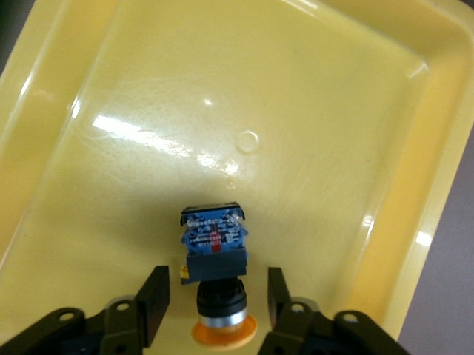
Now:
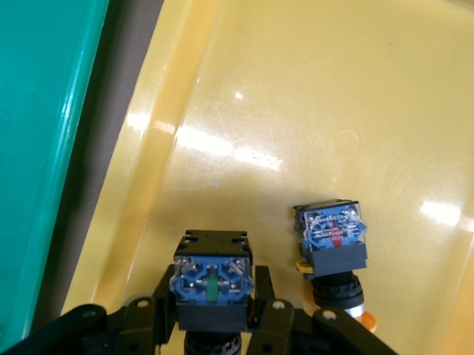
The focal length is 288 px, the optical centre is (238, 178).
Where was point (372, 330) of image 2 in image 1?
[252, 334]
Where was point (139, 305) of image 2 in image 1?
on the gripper
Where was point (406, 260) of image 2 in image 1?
[301, 264]
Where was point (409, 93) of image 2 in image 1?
[311, 100]
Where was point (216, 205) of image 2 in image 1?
[105, 199]
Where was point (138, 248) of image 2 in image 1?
[12, 241]
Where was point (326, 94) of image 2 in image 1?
[228, 93]
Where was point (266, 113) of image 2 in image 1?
[165, 107]
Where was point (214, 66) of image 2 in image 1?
[113, 54]
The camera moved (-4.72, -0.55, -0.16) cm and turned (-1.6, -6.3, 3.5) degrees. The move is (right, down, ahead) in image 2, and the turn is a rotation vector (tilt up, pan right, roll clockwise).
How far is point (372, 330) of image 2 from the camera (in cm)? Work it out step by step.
Same point in image 1: (252, 334)
Lens distortion: small
With the camera's turn undone = (252, 334) rotated by (1.6, 6.3, -3.5) degrees = (293, 324)
Parallax in x = 293 - 372 = -79 px
Pixels from centre = 293 - 238 = 55 px
Depth = (focal length * move right - pixels from centre * move ahead) / parallax = (288 * (-4.72) - 55 * (-0.16)) / (-79) = (-1359.36 - (-8.8)) / (-79) = -1350.56 / (-79) = 17.1 cm
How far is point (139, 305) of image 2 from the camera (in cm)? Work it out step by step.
Same point in image 1: it moves with the camera, so can't triangulate
Estimated depth ~ 11.6 cm
